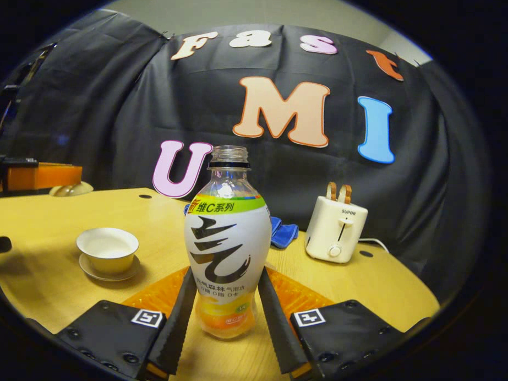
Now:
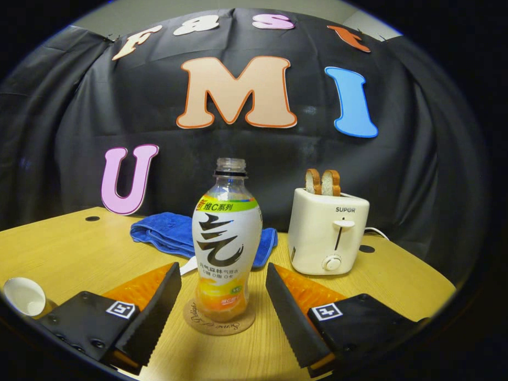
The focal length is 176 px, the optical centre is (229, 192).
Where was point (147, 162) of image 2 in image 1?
[201, 157]
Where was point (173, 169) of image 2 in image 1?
hidden
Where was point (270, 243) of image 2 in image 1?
[291, 235]
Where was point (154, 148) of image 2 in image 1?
[209, 147]
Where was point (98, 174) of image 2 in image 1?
[153, 160]
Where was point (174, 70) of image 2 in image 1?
[232, 82]
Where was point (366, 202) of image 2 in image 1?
[365, 210]
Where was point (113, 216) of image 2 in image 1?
[161, 197]
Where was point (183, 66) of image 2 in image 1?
[241, 81]
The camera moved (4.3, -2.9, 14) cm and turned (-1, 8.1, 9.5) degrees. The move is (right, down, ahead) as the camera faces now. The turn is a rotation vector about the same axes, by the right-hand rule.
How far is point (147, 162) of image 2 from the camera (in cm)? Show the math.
In image 1: (201, 157)
Lens distortion: too large to triangulate
Depth by eye: about 57.9 cm
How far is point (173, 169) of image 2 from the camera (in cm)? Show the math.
In image 1: hidden, so can't triangulate
Depth by eye: about 56.7 cm
